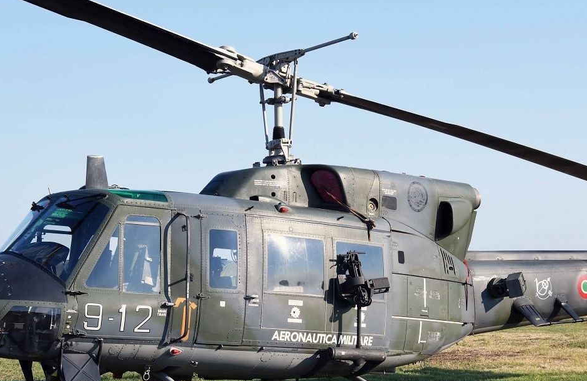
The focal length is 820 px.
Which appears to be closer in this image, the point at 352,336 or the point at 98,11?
the point at 98,11

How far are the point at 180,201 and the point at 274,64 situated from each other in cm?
238

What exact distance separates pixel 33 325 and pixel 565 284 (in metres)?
9.45

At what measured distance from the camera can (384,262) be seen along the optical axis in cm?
1176

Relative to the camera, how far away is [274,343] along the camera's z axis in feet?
35.3

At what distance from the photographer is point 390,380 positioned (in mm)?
14908

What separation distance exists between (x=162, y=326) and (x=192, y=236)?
1.19m

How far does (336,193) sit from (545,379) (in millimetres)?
5916

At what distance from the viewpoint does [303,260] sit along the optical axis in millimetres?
11094

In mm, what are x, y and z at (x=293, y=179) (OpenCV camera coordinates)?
(6, -162, 11926)

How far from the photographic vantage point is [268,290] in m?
10.7

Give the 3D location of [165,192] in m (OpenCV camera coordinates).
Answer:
(-1.66, 0.03, 10.73)

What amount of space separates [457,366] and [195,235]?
29.5 feet

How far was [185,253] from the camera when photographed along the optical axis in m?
10.3

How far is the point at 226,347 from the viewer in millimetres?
10413

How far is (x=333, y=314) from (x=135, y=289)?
2823 mm

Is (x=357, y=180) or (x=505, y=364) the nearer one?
(x=357, y=180)

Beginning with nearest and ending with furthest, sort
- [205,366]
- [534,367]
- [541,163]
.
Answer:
[205,366]
[541,163]
[534,367]

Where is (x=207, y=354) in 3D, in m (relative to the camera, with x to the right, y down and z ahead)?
(-1.08, 2.06, 10.32)

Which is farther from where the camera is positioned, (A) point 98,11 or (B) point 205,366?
(B) point 205,366

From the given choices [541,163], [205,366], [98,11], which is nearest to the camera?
[98,11]

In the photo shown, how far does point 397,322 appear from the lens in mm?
11814

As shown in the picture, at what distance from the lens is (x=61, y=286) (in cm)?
947
